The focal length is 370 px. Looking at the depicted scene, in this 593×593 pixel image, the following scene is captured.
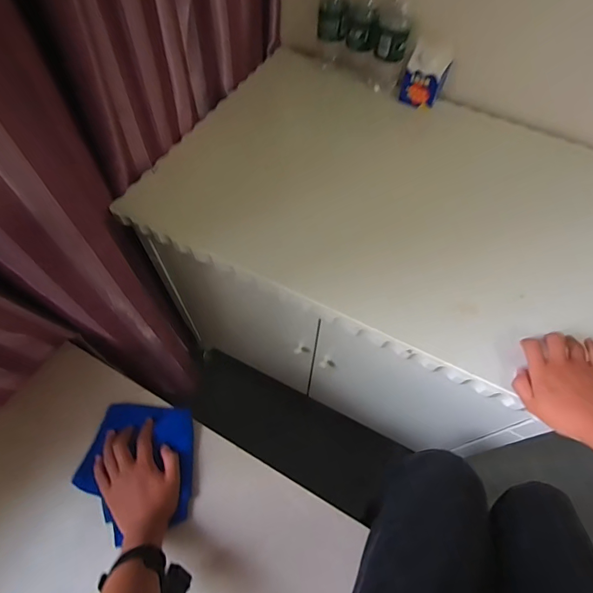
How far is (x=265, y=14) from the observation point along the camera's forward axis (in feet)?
2.620

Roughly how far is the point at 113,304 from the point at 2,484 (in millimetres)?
357

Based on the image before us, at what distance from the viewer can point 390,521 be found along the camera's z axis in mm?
504

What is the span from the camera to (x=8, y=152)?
35.8cm

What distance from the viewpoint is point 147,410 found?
61.4cm

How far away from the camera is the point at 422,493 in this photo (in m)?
0.515

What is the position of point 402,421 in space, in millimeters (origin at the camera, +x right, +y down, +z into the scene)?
(270, 321, 920)

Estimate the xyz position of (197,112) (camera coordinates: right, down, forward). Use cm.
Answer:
(-21.4, -39.4, 81.5)

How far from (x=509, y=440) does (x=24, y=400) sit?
81.7cm

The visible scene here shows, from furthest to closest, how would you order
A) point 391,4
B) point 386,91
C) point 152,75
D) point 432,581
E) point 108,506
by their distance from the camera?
point 386,91 → point 391,4 → point 152,75 → point 108,506 → point 432,581

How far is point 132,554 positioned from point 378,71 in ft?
3.100

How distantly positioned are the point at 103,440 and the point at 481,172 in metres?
0.861

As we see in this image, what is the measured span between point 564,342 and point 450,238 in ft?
1.140

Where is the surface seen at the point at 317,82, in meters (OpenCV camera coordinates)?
(0.048, -0.474, 0.839)

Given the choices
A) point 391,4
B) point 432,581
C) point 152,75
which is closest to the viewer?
point 432,581

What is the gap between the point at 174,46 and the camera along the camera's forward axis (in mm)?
625

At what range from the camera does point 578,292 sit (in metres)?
0.600

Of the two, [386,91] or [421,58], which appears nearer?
[421,58]

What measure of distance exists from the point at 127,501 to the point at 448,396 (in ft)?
2.237

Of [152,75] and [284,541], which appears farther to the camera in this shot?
[152,75]

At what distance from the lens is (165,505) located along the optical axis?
1.650 feet

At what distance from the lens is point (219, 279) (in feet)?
2.144
